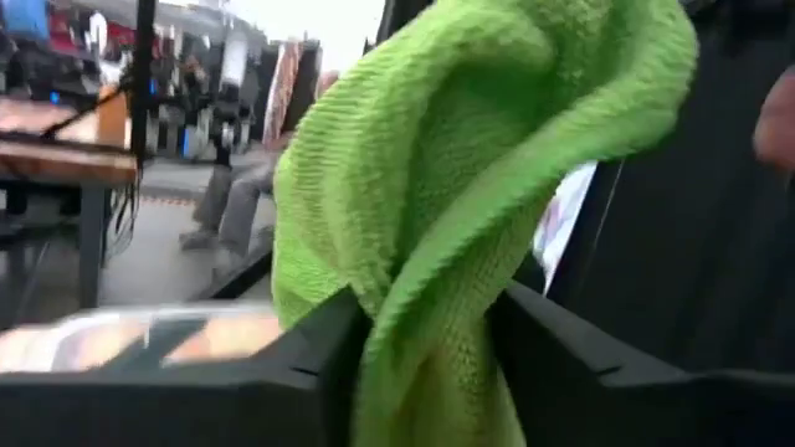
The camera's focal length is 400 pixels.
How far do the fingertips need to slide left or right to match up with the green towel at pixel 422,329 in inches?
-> left by 0.2 inches
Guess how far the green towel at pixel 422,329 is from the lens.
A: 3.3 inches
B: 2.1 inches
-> A
